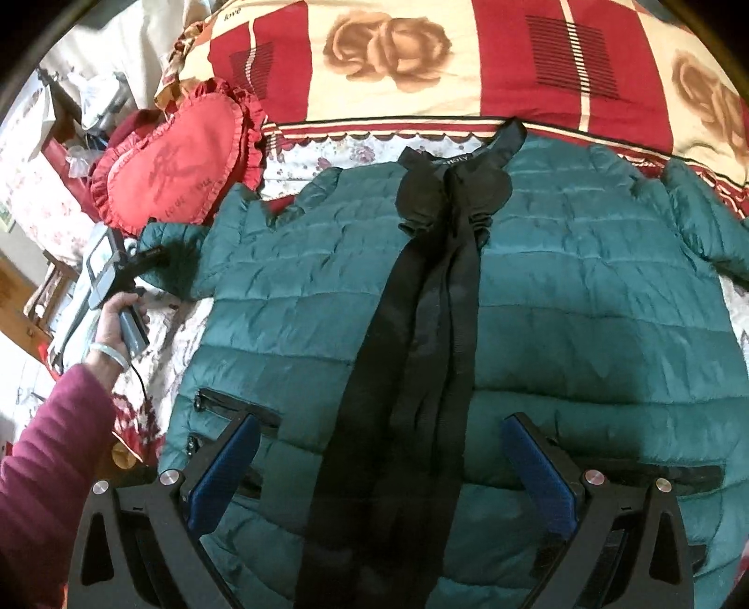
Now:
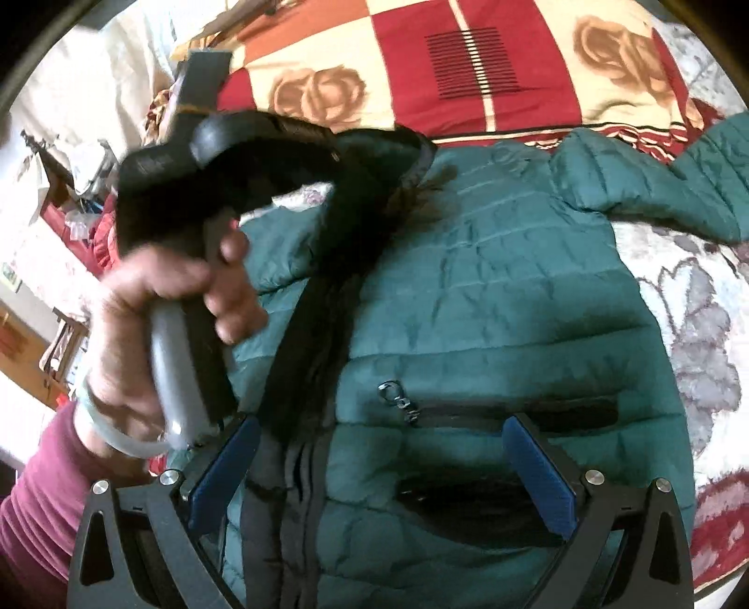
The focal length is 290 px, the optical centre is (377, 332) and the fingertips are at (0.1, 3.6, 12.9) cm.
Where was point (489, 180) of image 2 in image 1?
[596, 187]
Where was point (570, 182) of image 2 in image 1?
[692, 224]
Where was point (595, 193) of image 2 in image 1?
[714, 244]
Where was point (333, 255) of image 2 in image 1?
[435, 228]
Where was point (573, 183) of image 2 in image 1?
[695, 227]
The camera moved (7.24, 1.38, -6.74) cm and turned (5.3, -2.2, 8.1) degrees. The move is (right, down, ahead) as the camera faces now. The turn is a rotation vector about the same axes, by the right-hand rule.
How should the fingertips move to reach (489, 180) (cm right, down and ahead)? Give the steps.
Match in image 1: (596, 187)
Lens distortion: too large to triangulate
Depth ≈ 25.4 cm
Right of the camera ≈ 11.7 cm
Down from the camera ≈ -15.7 cm
Offset = (right, down, depth) - fingertips = (11.7, -15.7, 25.4) - (0.1, 3.6, 12.9) = (11.6, -19.3, 12.5) cm
Between the fingers? no
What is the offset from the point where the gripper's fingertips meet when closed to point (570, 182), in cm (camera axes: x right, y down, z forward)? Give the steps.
Match in image 1: (692, 224)
Lens distortion: too large to triangulate
Depth ≈ 16.7 cm
Right of the camera ≈ 15.2 cm
Down from the camera ≈ -11.8 cm
Offset = (right, down, depth) - fingertips = (15.2, -11.8, 16.7) - (0.1, 3.6, 12.9) = (15.1, -15.4, 3.8) cm
Between the fingers? no
